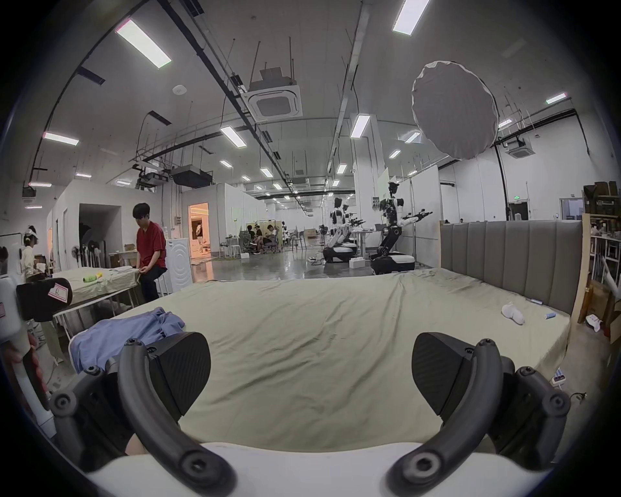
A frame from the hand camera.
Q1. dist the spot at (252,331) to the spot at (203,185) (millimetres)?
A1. 8225

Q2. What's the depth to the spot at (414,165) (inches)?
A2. 310.5

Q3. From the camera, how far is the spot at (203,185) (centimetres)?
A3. 681.4

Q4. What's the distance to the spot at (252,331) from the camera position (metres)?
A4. 0.576

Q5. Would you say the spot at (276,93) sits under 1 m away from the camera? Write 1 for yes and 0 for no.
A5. 0

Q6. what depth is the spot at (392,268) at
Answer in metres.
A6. 2.590

